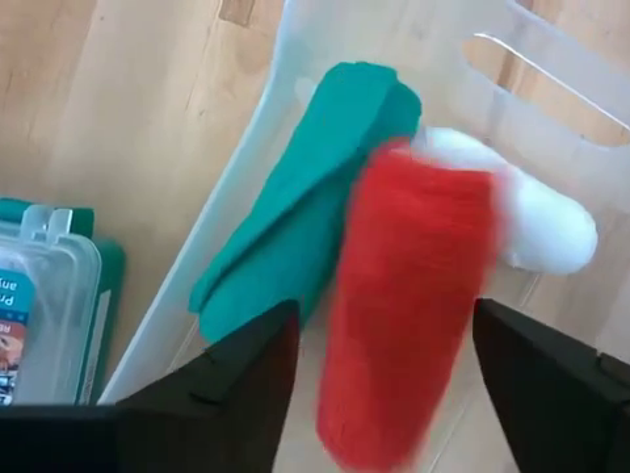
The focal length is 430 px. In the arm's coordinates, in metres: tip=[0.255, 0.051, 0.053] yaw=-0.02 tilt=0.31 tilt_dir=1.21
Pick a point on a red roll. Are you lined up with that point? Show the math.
Red roll: pixel (423, 221)
Going straight down, the gripper lands at: (385, 311)
Gap right in the image ≈ 0.010 m
Gap up in the image ≈ 0.024 m
Image right, in the arm's axes = (cos(yaw), sin(yaw)) = (cos(-0.02), sin(-0.02)) = (1.000, -0.020)
Image up, in the arm's axes = (-sin(yaw), cos(yaw)) = (0.020, 1.000)
Move = gap right * image right + gap up * image up = 0.010 * (1.000, -0.020) + 0.024 * (0.020, 1.000) = (0.010, 0.024) m
New position = tip + move = (0.255, 0.051) + (0.010, 0.024) = (0.265, 0.075) m
Length of the move = sqrt(0.010^2 + 0.024^2) = 0.026 m
Lined up (within 0.02 m)? 0.026 >= 0.02, so no
